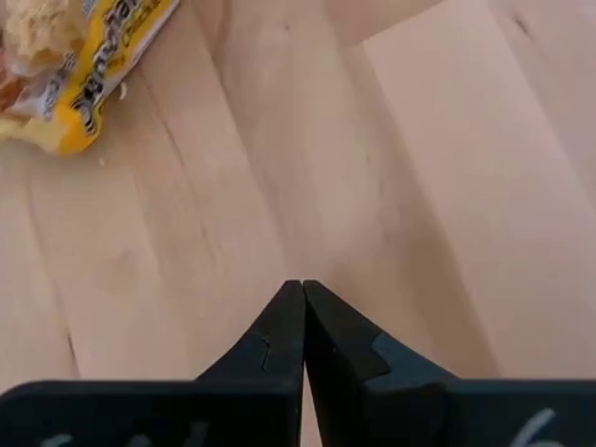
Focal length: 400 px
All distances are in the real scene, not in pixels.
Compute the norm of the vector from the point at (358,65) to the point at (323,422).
4.4 in
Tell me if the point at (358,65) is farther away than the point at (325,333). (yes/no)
Yes
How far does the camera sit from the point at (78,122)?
5.5 in
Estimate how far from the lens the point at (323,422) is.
3.4 in
